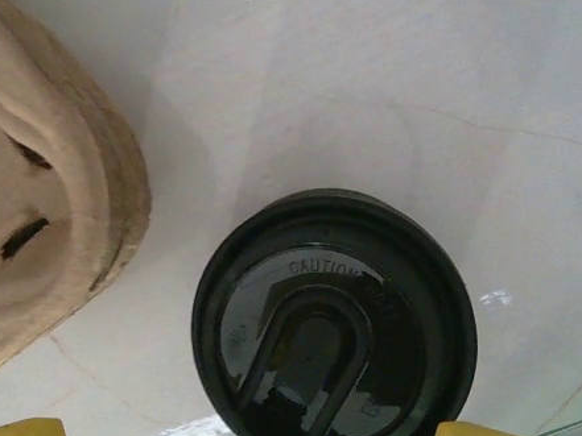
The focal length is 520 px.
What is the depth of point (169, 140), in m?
0.21
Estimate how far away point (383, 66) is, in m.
0.19
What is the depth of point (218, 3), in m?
0.20
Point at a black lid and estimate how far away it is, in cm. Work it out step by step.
Pixel: (334, 333)
Edges: (219, 413), (449, 260)
Size in pixels = sqrt((449 - 219)^2 + (413 - 260)^2) = 276 px
Real size ≈ 8.6 cm
Distance = focal length * real size / size in pixels = 520 * 8.6 / 276 = 16.2 cm
